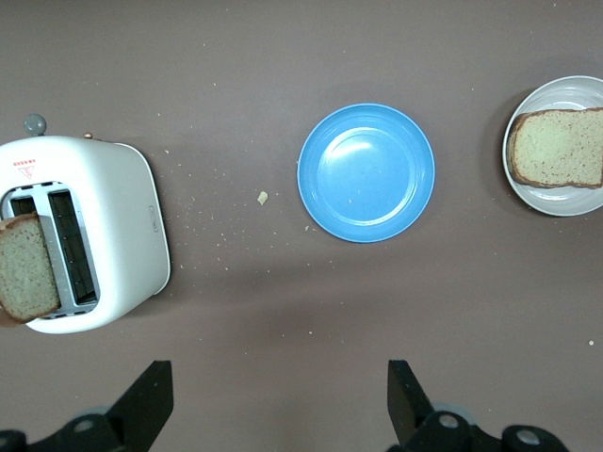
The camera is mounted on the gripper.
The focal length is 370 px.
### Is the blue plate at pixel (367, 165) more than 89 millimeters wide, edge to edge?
Yes.

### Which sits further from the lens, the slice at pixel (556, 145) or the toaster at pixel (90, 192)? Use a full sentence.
When the toaster at pixel (90, 192) and the slice at pixel (556, 145) are compared by camera distance, the farther is the slice.

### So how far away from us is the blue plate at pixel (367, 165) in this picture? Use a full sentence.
The blue plate at pixel (367, 165) appears at a camera distance of 539 millimeters.

